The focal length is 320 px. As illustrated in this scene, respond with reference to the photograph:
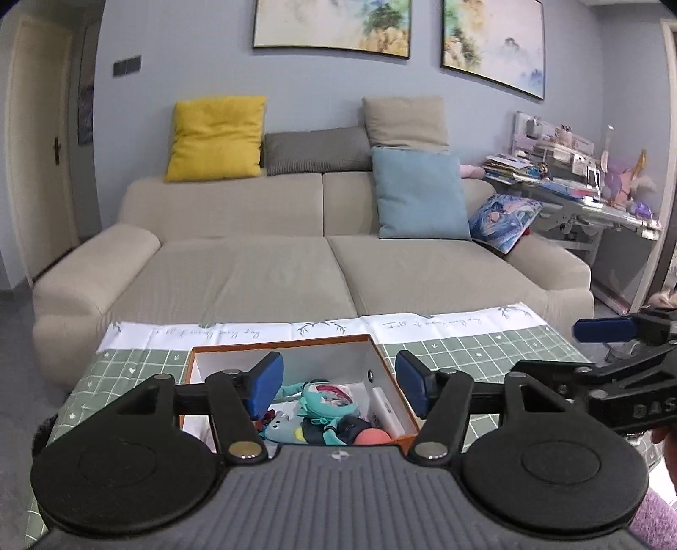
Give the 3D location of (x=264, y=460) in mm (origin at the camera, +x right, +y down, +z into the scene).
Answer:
(-15, 36, 56)

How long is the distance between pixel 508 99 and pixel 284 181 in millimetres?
1346

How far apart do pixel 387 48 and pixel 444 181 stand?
71.3 centimetres

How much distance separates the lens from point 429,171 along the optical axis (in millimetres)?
1271

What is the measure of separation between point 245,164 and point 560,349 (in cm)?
128.0

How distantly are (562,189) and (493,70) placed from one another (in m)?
0.788

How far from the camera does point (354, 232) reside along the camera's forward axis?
1.332 meters

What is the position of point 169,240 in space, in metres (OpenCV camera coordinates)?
(-0.714, -0.178, 1.195)

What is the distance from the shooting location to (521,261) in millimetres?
1113

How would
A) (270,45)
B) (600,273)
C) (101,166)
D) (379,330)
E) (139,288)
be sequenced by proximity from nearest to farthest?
1. (379,330)
2. (139,288)
3. (270,45)
4. (101,166)
5. (600,273)

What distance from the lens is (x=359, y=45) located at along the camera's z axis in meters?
1.166

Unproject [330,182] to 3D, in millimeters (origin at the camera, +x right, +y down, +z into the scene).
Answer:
(-38, -426, 1311)

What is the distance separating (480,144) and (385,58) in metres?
0.694

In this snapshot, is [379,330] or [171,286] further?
[171,286]

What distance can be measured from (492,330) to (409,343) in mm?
230

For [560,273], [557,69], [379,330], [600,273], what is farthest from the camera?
[600,273]

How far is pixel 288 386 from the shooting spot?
486mm

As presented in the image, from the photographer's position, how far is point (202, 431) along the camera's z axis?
0.401 m

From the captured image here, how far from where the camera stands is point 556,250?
42.00 inches

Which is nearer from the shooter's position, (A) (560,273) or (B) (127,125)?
(A) (560,273)

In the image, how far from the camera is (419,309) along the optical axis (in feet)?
2.627

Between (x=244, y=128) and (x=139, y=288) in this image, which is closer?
(x=139, y=288)

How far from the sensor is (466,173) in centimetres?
144.7
